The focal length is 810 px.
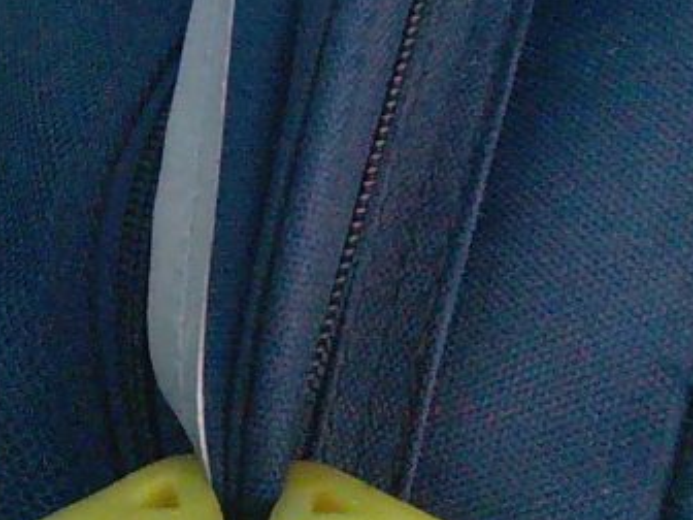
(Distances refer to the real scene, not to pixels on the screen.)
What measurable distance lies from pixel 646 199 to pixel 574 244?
0.036 ft

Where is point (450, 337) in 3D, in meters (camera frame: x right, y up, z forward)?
(0.012, -0.009, 0.100)

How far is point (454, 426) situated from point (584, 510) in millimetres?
17

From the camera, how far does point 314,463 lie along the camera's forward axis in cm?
9.2

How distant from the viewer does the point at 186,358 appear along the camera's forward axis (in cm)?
9.1

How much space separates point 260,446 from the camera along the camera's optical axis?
3.35 inches

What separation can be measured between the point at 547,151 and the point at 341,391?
0.04 meters

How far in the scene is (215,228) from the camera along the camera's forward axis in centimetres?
9.3

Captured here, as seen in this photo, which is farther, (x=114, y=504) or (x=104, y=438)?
(x=104, y=438)

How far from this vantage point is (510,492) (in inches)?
3.76

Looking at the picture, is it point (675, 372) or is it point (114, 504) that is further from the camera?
point (675, 372)

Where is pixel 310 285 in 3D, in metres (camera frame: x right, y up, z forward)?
(-0.004, -0.003, 0.090)

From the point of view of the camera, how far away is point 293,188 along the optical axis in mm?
91

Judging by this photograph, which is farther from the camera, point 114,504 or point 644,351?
point 644,351

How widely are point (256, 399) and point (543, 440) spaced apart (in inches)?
1.34

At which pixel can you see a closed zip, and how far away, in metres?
[403,91], 0.099 metres

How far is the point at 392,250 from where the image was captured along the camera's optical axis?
0.326ft

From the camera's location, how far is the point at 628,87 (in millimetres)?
109
